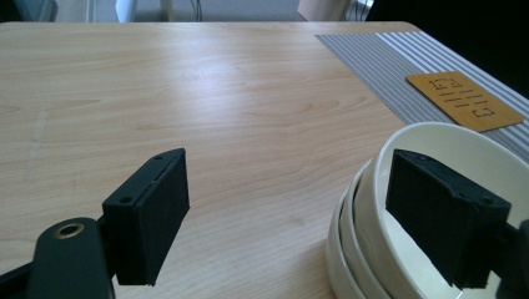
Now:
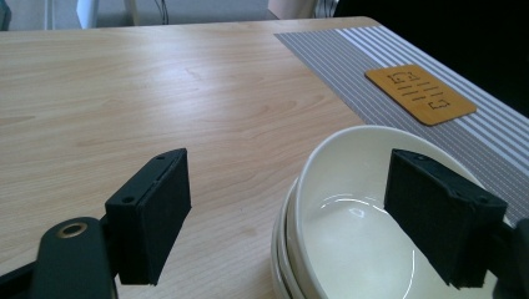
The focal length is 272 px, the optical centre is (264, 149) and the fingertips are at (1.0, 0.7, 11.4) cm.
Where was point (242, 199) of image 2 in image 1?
[290, 190]
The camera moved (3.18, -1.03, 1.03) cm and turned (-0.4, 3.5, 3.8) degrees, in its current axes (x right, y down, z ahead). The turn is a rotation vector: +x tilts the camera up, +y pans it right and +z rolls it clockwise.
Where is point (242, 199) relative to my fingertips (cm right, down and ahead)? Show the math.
Same point in image 1: (290, 190)
Lens distortion: small
Without the rotation = (290, 190) rotated by (0.4, -3.5, -3.8) degrees = (276, 187)
Disparity in x = 276 − 242 = 34 px
Pixels from centre = 276 − 264 = 12 px
Depth = (focal length × move right − pixels from centre × move ahead) ÷ disparity = (272 × 3.18 − 12 × 1.03) ÷ 34 = (864.96 − 12.36) ÷ 34 = 852.6 ÷ 34 = 25.1 cm
Right of the camera = (x − centre x) × depth ÷ focal length = (242 − 264) × 25.1 ÷ 272 = -2.0 cm
Down from the camera = (y − centre y) × depth ÷ focal length = (199 − 149) × 25.1 ÷ 272 = 4.6 cm
Offset = (right, down, depth) − fingertips = (-2.0, 4.6, 25.1) − (1.0, 0.7, 11.4) = (-3.0, 3.9, 13.7) cm
Would closing now pinch that exact spot? no
